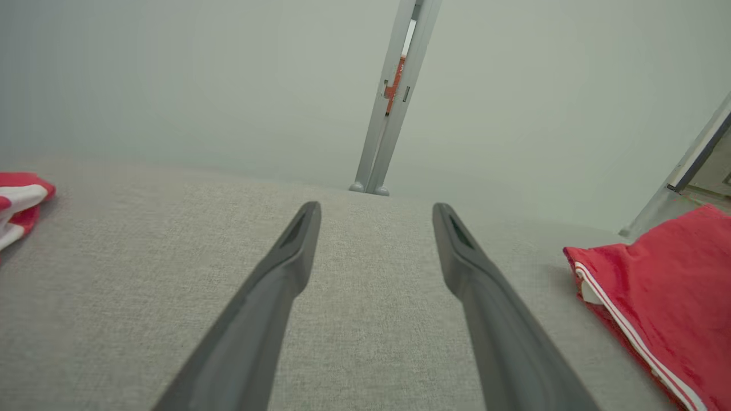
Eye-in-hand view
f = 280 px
- How far does the point at (650, 313) lie from the point of view of this shot, in inches? Answer in JSON.
- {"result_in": 10.4}
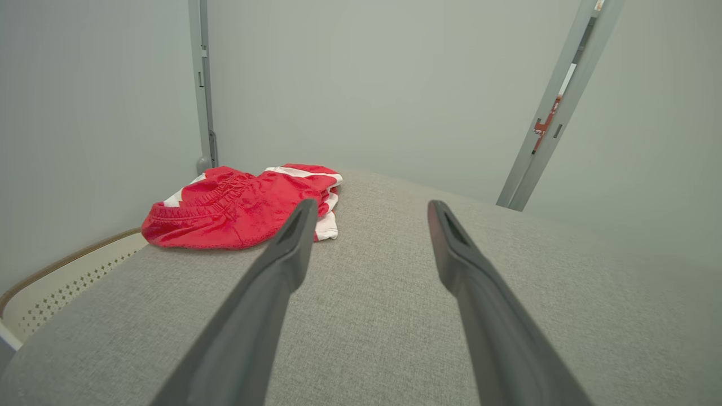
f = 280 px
- How far does the point at (74, 285) lie from the point of view of this shot, in inches? Answer in JSON.
- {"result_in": 20.1}
